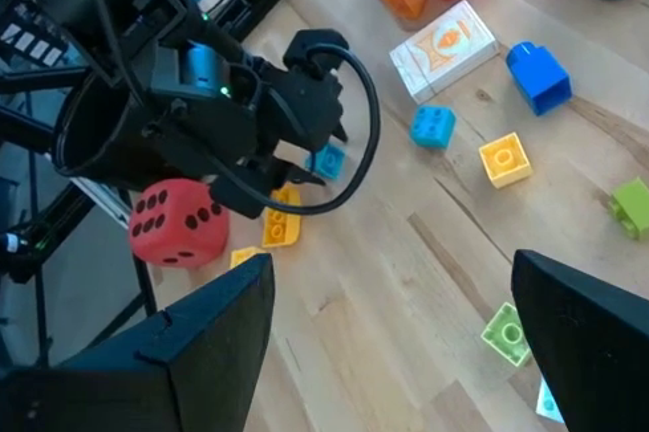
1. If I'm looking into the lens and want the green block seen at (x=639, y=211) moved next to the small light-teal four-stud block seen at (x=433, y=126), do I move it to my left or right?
Right.
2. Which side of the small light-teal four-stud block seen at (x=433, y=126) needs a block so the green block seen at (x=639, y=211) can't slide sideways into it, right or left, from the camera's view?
Right.
